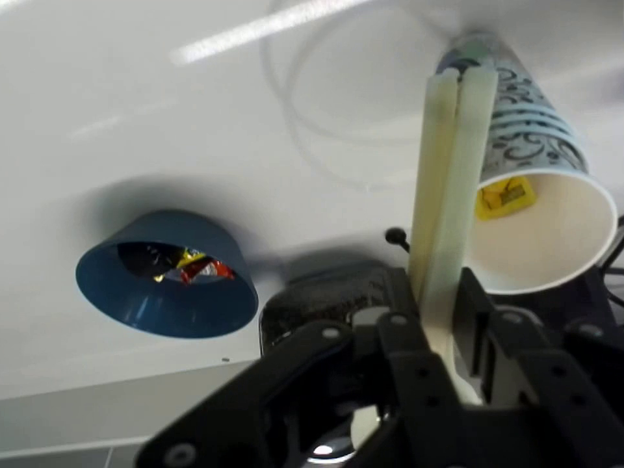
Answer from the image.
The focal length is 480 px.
The spot at pixel <386, 350> and the spot at pixel <164, 235> differ in depth, and the closer of them is the spot at pixel <386, 350>.
The estimated distance from the spot at pixel <386, 350> to the spot at pixel <117, 77> is 36.2 cm.
The spot at pixel <117, 77> sits 39.1 cm from the camera.
In this image, the spot at pixel <274, 168> is behind the spot at pixel <342, 69> by roughly 8.6 cm.
When the spot at pixel <552, 67> and the spot at pixel <280, 188> are compared by distance to the camera, the closer is the spot at pixel <552, 67>.
The distance separating the spot at pixel <552, 67> and the spot at pixel <164, 235> is roughly 35.4 cm.
The estimated distance from the spot at pixel <274, 168> to the spot at pixel <280, 188> is 2.6 cm.
